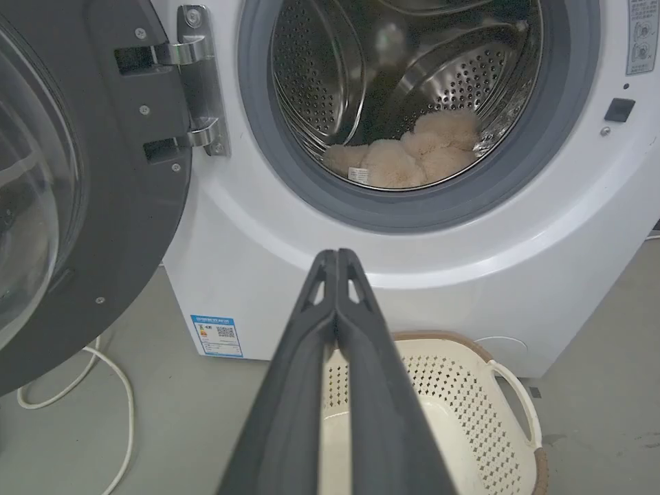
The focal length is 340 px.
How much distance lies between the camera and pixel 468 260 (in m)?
0.434

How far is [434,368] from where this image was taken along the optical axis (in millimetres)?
531

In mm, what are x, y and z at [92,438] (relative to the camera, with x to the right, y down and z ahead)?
(-373, 301, 531)

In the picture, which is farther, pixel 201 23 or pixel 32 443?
pixel 32 443

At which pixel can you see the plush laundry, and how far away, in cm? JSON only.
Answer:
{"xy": [410, 152], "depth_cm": 52.6}

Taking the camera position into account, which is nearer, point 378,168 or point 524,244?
point 524,244

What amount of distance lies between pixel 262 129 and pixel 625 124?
37.2 cm

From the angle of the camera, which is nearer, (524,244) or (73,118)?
(73,118)

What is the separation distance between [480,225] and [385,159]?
0.602ft

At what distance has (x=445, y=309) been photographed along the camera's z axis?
0.472m

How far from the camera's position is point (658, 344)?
2.127ft

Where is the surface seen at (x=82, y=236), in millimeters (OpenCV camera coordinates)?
(-217, -9, 298)

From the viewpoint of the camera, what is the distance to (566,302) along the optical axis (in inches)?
17.39

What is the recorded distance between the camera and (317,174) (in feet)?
1.415

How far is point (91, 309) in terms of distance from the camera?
13.32 inches

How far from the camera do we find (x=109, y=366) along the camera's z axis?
63.0cm

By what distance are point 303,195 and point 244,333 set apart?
0.901 ft

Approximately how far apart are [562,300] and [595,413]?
0.918 feet
